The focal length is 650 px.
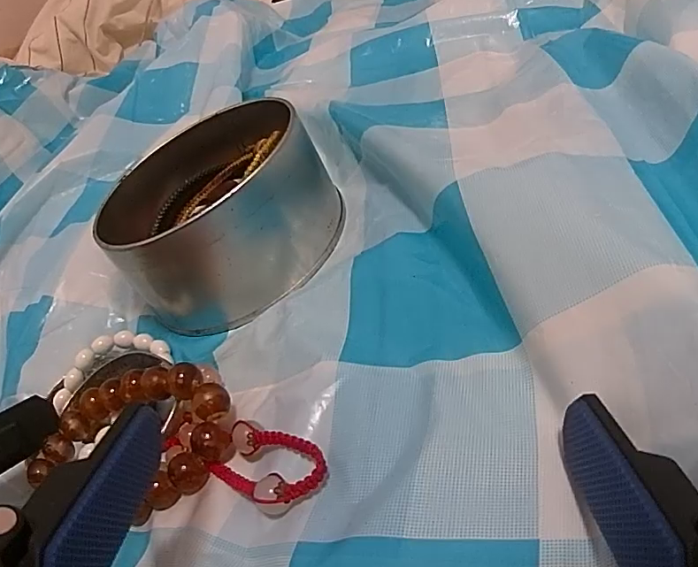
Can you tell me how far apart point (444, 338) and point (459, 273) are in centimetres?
2.4

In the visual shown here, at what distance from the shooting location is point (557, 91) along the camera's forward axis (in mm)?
191

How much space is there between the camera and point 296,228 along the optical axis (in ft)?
0.642

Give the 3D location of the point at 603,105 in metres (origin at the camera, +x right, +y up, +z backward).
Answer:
(0.093, 0.065, -0.177)

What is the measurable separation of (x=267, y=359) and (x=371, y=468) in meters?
0.060

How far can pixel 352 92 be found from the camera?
0.304 m

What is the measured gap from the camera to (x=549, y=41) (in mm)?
231

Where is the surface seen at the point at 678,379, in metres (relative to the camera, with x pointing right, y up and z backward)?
(0.070, -0.021, -0.100)

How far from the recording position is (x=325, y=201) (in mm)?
205

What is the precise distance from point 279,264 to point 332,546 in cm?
10.6

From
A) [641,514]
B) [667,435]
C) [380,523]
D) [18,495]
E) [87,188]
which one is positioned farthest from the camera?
[87,188]

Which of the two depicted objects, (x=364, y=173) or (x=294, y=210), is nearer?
(x=294, y=210)

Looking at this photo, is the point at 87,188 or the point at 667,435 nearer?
the point at 667,435

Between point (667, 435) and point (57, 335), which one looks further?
point (57, 335)

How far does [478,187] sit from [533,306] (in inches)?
1.74

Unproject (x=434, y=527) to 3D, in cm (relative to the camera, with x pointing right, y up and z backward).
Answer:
(1.9, -5.5, -11.3)

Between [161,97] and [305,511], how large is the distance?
1.062 feet

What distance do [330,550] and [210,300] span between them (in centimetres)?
10.7

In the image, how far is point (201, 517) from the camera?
0.137 m

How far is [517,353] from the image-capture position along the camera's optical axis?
0.454ft

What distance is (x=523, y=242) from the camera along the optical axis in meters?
0.142

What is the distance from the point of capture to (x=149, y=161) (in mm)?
244

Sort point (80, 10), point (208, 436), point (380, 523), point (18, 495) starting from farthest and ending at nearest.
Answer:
point (80, 10), point (18, 495), point (208, 436), point (380, 523)
